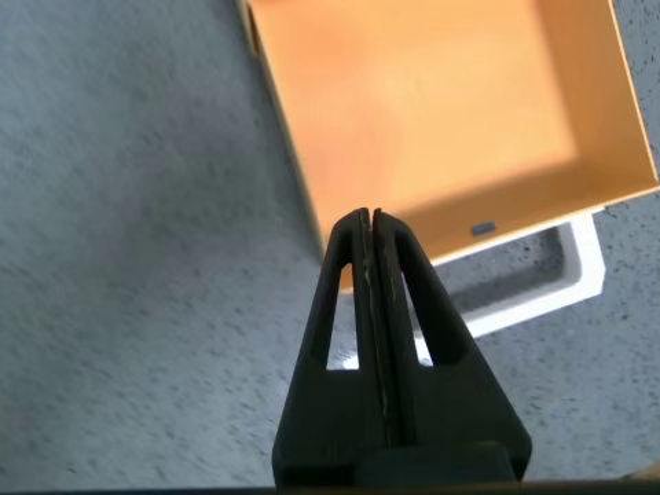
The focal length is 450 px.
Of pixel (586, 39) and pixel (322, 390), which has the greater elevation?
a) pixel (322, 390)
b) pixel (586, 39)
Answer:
a)
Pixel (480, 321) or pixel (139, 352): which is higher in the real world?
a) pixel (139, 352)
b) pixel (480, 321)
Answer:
b)
